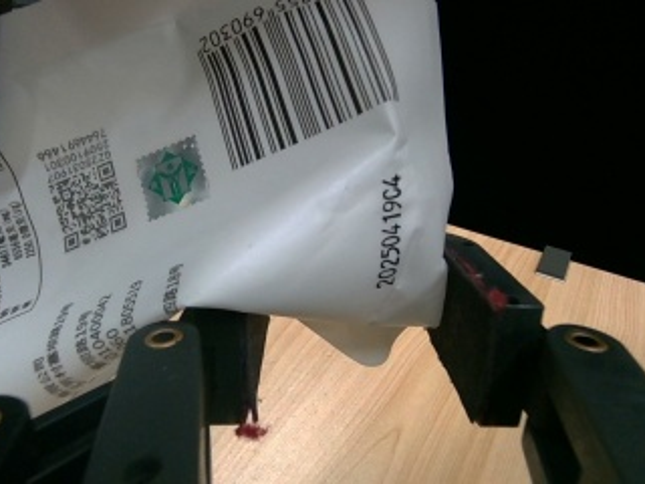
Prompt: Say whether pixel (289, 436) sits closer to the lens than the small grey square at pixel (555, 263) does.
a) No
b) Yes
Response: b

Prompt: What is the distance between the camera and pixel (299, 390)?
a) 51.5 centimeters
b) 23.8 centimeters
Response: b

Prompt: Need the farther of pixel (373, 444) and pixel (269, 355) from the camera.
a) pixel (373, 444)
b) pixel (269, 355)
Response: b

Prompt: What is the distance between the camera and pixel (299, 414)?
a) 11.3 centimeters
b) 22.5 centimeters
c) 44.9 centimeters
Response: b

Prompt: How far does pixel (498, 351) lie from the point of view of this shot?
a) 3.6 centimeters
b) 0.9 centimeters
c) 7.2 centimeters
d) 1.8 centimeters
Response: c

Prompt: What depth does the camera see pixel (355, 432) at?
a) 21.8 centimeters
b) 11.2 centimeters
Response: a

